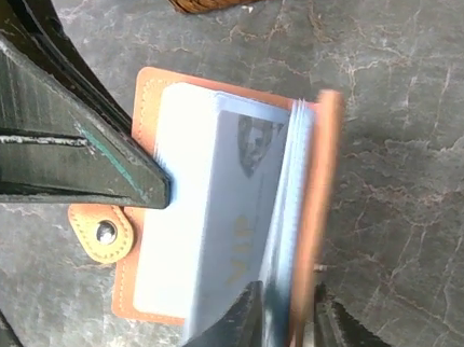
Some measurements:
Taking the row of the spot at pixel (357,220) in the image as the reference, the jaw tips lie below it.
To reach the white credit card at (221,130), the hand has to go left.
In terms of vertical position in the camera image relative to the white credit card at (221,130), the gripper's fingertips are further down.
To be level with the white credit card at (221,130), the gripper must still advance 2.1 inches.
